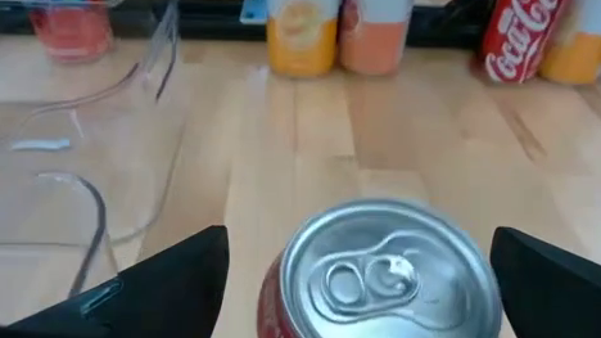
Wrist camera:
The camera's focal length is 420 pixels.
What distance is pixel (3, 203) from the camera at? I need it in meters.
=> Depth: 0.275 meters.
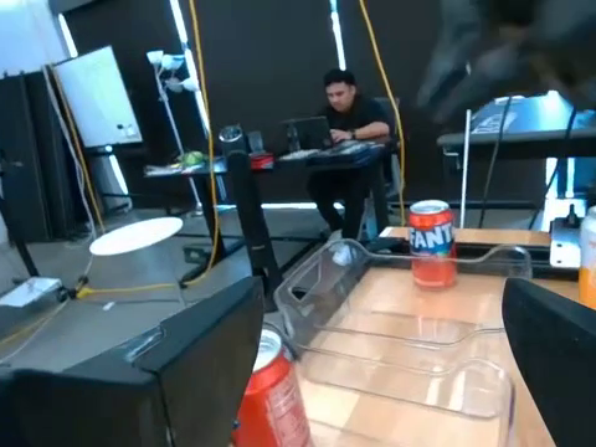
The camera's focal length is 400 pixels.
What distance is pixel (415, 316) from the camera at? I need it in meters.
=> Depth: 0.531 meters.
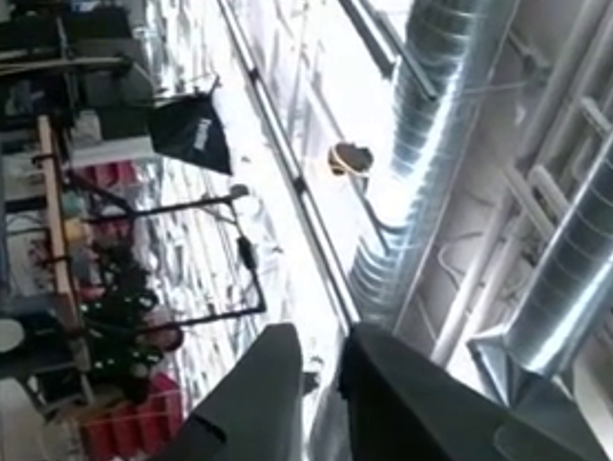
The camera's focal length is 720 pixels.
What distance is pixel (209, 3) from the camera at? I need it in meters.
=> Depth: 4.842 meters.
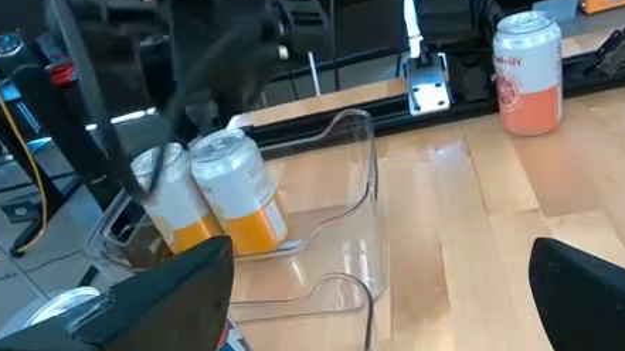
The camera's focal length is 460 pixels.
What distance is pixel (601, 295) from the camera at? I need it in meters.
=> Depth: 0.077 meters.
